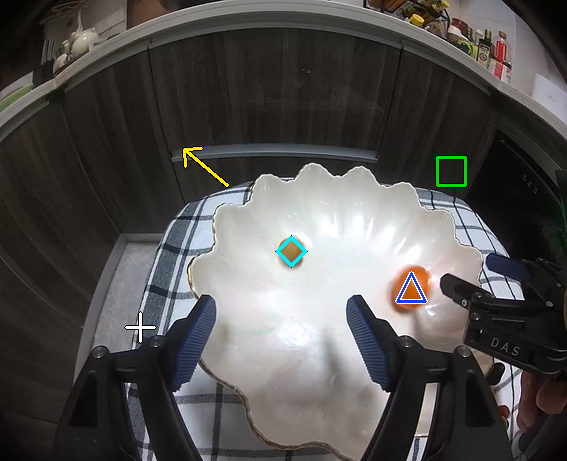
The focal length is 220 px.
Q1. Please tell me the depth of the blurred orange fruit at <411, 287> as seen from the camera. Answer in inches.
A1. 7.0 inches

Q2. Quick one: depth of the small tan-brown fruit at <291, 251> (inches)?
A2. 8.7 inches

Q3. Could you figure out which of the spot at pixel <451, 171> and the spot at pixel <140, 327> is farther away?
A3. the spot at pixel <451, 171>

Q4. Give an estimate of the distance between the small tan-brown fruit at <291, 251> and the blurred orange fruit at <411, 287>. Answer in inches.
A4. 5.0 inches

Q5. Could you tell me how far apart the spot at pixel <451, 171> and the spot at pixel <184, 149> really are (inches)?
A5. 33.1 inches

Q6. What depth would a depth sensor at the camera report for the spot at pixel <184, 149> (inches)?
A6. 20.4 inches

